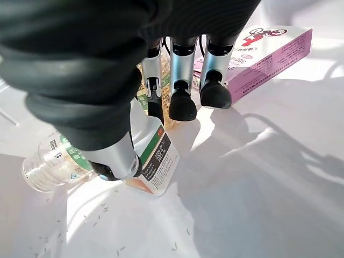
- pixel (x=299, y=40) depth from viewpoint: 16 cm.
